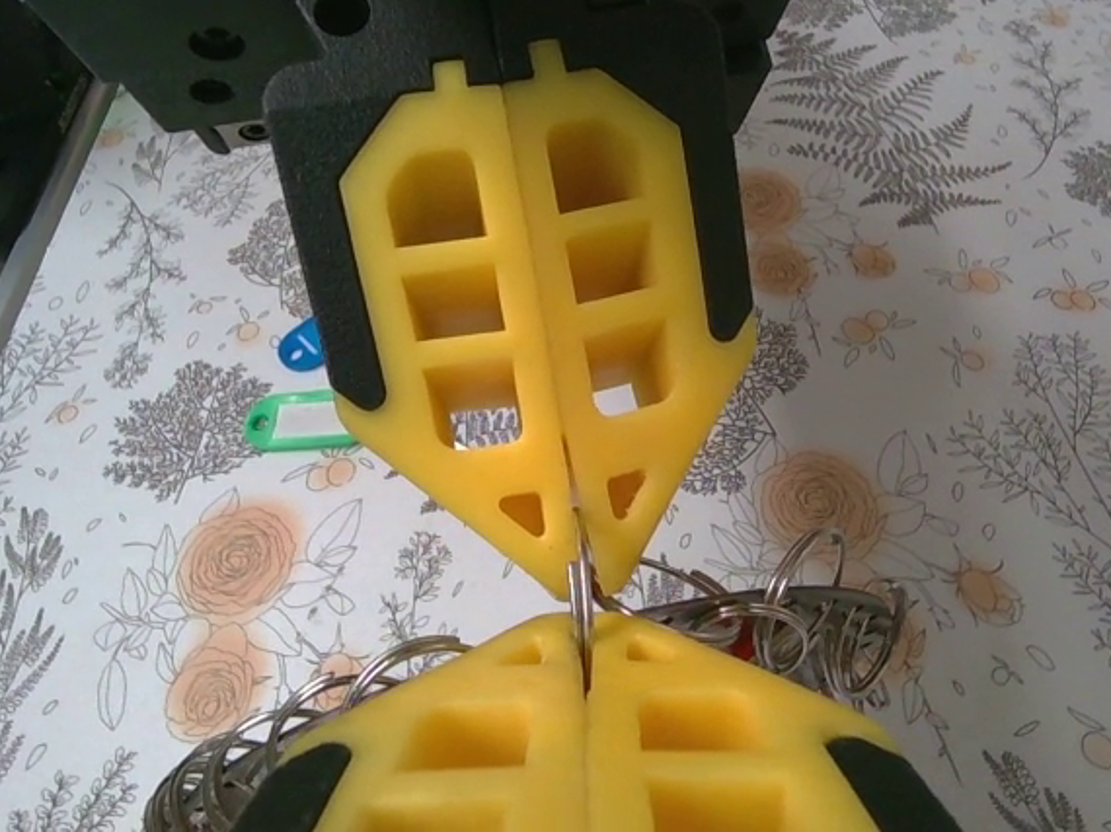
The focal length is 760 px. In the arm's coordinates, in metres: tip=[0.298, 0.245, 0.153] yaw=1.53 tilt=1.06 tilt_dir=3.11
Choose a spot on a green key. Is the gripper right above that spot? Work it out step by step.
Green key: at (297, 419)
Spot straight below the gripper: (586, 794)
Offset right in the picture ≈ -0.104 m
Offset up in the picture ≈ 0.123 m
Picture right, in the arm's axes = (cos(yaw), sin(yaw)) = (cos(1.53), sin(1.53)) = (0.041, 0.999)
Picture up, in the arm's axes = (-sin(yaw), cos(yaw)) = (-0.999, 0.041)
Move = offset right × picture right + offset up × picture up = -0.104 × (0.041, 0.999) + 0.123 × (-0.999, 0.041) = (-0.127, -0.099) m
Target = tip + move = (0.298, 0.245) + (-0.127, -0.099) = (0.171, 0.146) m
Distance to move = √((-0.127)² + (-0.099)²) = 0.161 m
Lined up (within 0.02 m)? 0.161 ≥ 0.02, so no
